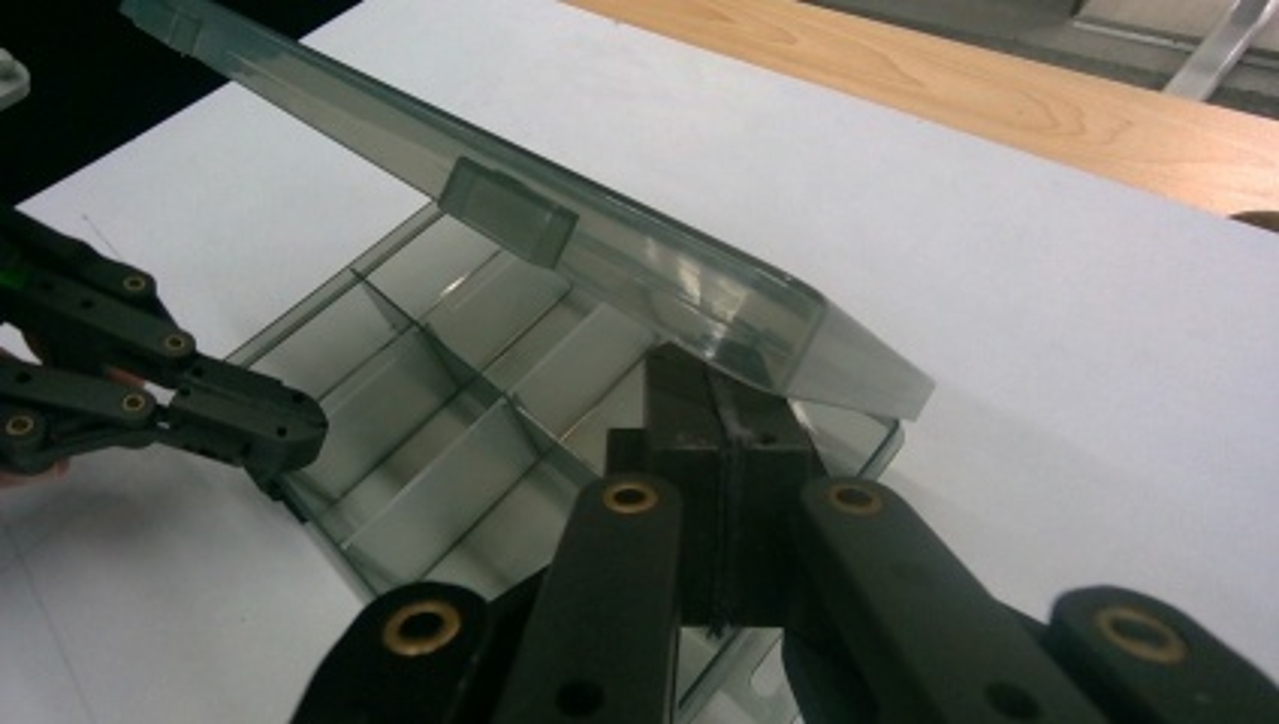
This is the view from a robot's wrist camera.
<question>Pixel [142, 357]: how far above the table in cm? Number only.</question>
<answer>7.7</answer>
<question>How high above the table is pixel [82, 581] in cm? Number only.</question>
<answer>0.0</answer>
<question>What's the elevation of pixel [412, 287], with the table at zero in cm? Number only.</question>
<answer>1.9</answer>
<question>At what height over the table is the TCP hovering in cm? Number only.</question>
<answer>11.1</answer>
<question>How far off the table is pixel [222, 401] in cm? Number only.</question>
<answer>6.9</answer>
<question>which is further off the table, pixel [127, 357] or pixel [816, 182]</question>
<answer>pixel [127, 357]</answer>
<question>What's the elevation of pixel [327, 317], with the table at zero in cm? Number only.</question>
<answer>3.1</answer>
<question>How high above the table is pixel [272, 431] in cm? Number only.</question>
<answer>6.1</answer>
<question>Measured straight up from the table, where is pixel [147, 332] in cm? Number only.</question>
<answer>8.1</answer>
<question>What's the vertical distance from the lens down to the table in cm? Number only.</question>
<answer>20.7</answer>
